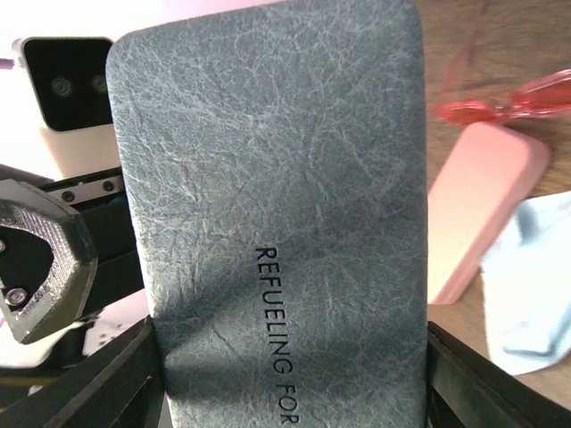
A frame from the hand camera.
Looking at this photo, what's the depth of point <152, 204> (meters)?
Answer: 0.076
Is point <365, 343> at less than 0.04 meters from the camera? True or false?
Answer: false
